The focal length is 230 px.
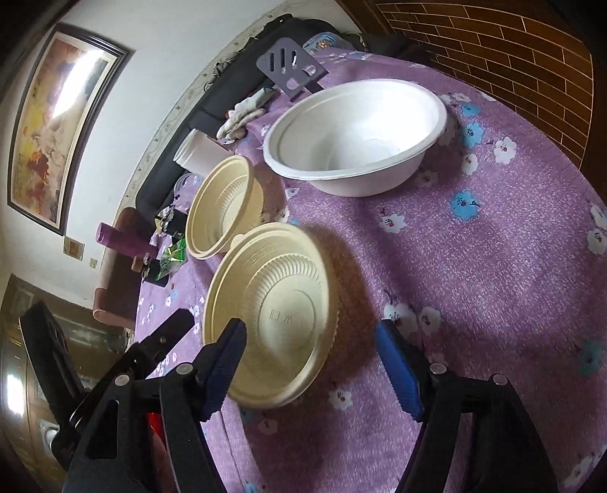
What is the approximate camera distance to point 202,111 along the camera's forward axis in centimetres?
109.7

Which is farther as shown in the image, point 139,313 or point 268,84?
point 268,84

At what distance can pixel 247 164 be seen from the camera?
9.86 inches

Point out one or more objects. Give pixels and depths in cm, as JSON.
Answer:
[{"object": "cream bowl", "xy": [271, 314], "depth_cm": 21.6}, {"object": "white bowl", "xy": [354, 136], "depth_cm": 21.3}]

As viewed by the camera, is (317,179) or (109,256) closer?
(317,179)

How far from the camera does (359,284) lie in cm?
15.1

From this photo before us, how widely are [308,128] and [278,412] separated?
0.266 m

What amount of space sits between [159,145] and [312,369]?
187.3 centimetres

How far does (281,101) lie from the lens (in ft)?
1.275

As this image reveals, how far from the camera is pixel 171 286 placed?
0.424m

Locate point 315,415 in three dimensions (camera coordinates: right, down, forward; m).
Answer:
(0.004, 0.118, 0.150)

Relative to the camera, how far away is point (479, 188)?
0.126 meters

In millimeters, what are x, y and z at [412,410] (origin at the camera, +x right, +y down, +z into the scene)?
(37, 54, 65)

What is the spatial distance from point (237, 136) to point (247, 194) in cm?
31.0

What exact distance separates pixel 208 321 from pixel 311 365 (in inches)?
5.06

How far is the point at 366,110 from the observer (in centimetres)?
19.2

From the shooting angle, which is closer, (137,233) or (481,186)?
(481,186)

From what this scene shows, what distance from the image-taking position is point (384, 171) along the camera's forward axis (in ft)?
0.439
